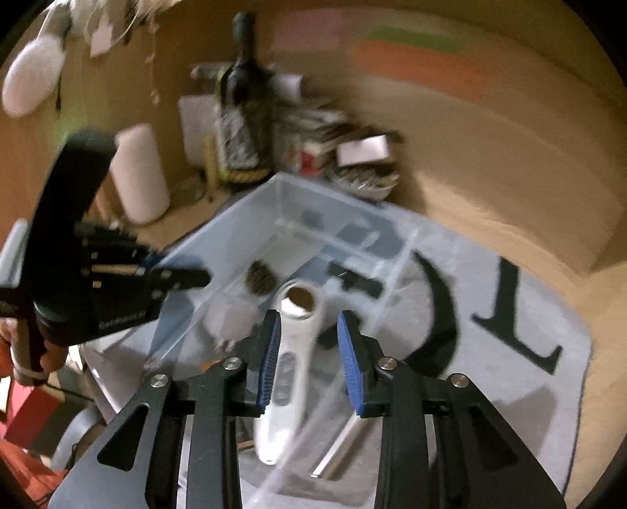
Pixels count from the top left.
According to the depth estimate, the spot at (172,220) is thirty-four centimetres from the camera.
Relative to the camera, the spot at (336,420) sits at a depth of sixteen centimetres.
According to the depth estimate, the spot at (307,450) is fourteen centimetres from the camera.
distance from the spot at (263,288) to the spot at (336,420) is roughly fourteen centimetres
